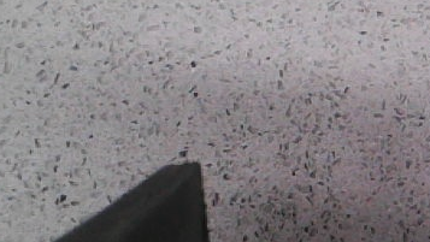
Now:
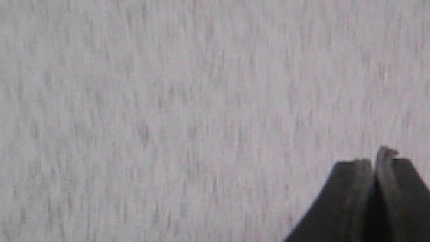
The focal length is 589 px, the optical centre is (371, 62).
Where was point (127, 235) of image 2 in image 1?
[5, 93]
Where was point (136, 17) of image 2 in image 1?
out of view
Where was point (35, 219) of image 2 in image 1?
out of view
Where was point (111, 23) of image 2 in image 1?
out of view
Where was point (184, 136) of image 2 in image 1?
out of view
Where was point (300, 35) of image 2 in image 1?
out of view
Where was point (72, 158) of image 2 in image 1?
out of view
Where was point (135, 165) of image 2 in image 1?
[18, 16]
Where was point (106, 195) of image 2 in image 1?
out of view
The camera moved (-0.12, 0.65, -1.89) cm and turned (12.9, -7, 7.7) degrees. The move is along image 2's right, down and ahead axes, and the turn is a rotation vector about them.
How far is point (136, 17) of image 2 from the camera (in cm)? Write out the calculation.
Same point in image 1: out of view, so can't triangulate
Depth by eye ≈ 28.2 cm
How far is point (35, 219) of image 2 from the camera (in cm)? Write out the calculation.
Same point in image 1: out of view, so can't triangulate
Depth by eye ≈ 23.3 cm
